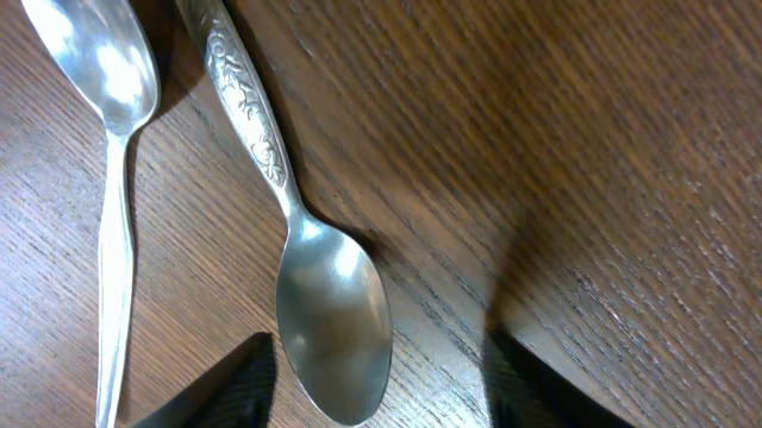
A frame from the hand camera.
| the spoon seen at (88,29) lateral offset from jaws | 63 millimeters left |
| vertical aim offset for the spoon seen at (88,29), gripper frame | 72 millimeters up |
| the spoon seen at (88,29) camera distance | 83 millimeters |
